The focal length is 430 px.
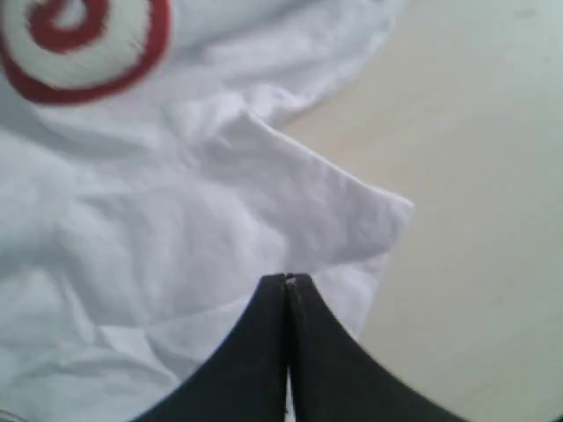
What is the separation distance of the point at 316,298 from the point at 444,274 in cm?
17.8

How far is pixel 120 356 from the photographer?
0.224m

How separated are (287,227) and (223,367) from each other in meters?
0.175

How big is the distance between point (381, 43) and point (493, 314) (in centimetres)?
17.1

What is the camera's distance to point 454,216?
0.256 m

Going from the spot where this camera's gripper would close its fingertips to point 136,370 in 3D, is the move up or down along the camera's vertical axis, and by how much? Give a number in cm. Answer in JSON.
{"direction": "down", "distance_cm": 6.1}

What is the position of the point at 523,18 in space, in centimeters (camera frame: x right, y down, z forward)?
(14.9, -10.6, 26.7)

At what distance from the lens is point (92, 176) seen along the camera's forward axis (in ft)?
0.779

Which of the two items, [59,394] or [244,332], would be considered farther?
[59,394]

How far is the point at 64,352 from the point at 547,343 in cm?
26.8

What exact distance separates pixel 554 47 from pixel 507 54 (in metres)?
0.031

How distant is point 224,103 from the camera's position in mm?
237

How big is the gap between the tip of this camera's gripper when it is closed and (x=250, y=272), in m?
0.123

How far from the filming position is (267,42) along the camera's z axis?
242 millimetres

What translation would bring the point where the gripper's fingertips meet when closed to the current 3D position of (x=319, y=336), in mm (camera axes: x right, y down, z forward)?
(6, -4, -36)

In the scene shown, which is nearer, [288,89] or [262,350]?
[262,350]

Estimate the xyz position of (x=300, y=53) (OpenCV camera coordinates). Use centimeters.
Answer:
(1.2, -7.8, 24.5)

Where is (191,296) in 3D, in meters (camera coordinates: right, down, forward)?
(-0.048, 0.057, 0.234)

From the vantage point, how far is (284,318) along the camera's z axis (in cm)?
9.4

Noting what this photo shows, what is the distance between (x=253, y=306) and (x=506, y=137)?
8.83 inches

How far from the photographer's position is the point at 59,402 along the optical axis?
22.3 cm

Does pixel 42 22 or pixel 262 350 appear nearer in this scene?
pixel 262 350

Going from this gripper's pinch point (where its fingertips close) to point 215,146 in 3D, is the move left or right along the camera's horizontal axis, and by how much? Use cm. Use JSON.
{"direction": "left", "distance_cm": 3.6}

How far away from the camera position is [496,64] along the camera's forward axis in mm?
264

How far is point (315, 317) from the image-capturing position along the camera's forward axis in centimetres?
9.1
